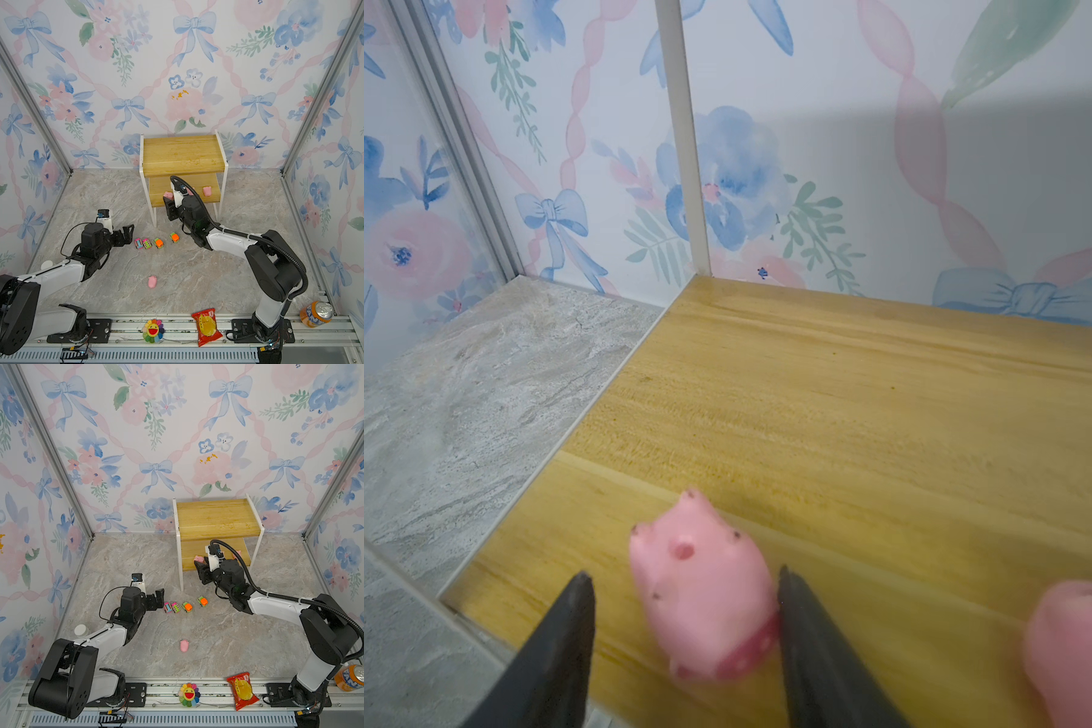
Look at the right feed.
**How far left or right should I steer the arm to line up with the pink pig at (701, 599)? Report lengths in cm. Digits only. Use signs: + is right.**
0.4

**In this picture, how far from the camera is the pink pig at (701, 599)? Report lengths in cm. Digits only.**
8.1

